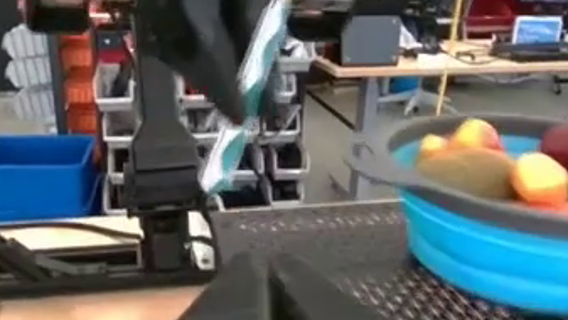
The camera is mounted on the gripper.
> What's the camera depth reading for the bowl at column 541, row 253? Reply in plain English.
30.6cm.
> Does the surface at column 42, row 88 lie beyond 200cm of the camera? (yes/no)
yes
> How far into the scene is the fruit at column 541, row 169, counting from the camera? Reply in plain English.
The depth is 35.8cm.
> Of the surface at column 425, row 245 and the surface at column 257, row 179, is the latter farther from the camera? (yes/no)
yes
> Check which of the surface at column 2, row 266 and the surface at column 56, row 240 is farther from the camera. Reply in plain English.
The surface at column 56, row 240, by depth.
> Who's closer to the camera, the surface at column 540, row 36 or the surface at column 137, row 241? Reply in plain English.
Closer: the surface at column 137, row 241
